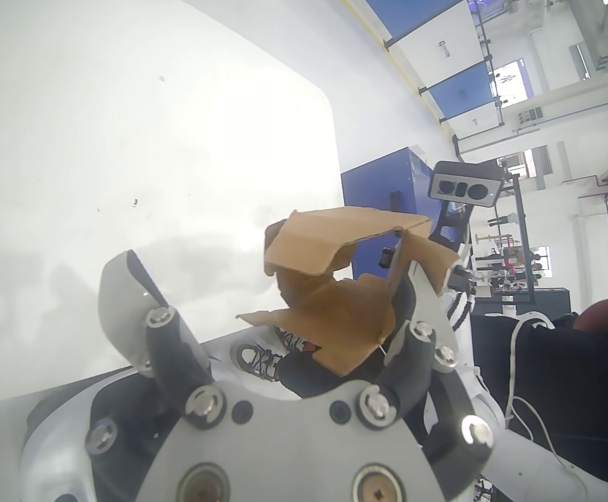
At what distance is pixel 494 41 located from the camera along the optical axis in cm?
410.9

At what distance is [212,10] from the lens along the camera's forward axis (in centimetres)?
127.8

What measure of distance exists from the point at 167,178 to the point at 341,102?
2.301 metres

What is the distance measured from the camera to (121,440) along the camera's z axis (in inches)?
2.29

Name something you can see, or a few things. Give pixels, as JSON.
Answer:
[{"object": "carton", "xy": [332, 295]}]

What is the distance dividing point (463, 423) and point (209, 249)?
1.203 feet

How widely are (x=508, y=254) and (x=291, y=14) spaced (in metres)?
4.959

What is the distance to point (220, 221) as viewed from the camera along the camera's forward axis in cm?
38.9

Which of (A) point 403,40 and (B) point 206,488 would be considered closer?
(B) point 206,488

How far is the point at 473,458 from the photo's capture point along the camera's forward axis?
0.194 ft

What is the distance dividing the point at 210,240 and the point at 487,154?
259.42 inches

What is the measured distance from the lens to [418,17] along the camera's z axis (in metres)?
2.746

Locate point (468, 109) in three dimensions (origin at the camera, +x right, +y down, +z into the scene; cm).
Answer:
(316.4, -271.3, 434.2)

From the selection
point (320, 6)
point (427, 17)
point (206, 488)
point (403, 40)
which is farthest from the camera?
point (403, 40)

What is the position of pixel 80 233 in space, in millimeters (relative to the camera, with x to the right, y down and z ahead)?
(-265, -21, 251)

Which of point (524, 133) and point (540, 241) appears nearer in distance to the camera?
point (524, 133)

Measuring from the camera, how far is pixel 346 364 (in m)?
0.125

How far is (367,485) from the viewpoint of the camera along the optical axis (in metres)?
0.047
